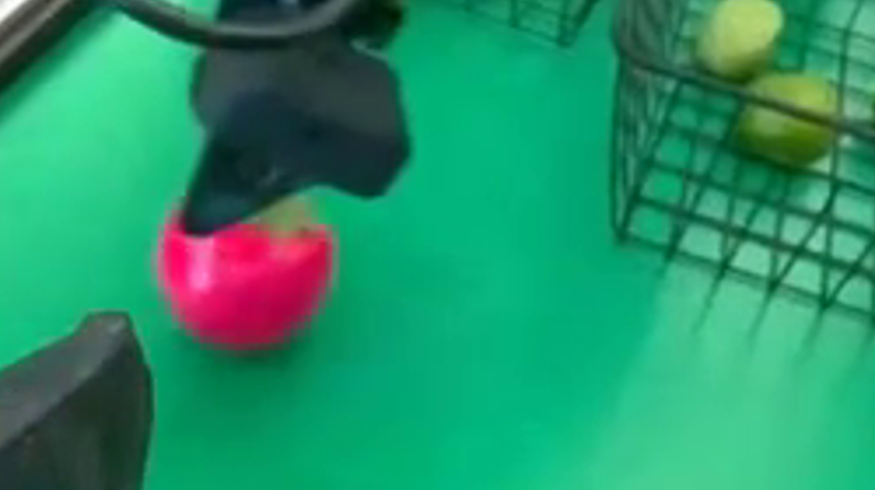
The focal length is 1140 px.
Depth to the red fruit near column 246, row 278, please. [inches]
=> roughly 17.2 in
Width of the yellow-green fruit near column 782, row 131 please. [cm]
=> roughly 4.5 cm
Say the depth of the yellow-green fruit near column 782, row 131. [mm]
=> roughly 597 mm
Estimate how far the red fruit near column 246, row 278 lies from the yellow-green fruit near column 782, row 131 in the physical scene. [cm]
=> roughly 30.6 cm
